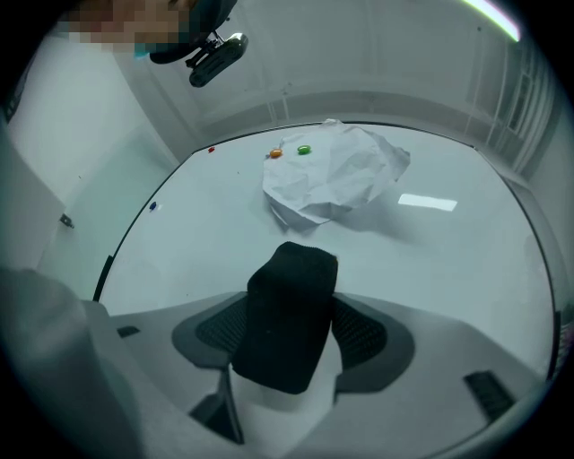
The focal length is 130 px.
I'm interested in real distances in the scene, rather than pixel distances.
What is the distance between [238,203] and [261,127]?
87.26 inches

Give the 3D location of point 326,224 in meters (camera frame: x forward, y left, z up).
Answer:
(0.156, -0.049, 0.003)

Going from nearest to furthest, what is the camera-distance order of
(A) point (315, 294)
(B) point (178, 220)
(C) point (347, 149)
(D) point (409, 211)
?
1. (A) point (315, 294)
2. (D) point (409, 211)
3. (C) point (347, 149)
4. (B) point (178, 220)

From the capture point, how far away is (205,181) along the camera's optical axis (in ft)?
1.021

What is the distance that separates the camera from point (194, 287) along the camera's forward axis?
0.148 metres

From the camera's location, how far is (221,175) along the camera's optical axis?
0.997 ft

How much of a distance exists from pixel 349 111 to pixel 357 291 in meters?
2.490

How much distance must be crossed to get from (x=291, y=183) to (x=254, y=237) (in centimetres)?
9.8

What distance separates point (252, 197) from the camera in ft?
0.718

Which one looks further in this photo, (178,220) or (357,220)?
(178,220)

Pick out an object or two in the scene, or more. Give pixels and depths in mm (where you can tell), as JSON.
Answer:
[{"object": "paper", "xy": [332, 175], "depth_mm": 174}, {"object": "eraser", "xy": [288, 314]}]

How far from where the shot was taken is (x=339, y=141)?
0.673 ft

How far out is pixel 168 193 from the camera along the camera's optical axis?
36.0 cm

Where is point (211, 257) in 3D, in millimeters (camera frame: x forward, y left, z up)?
(169, 99, -41)

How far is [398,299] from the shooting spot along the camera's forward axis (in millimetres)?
93

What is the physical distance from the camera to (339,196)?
14.8 cm

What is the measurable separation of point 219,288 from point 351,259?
0.485 feet

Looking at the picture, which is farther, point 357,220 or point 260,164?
point 260,164
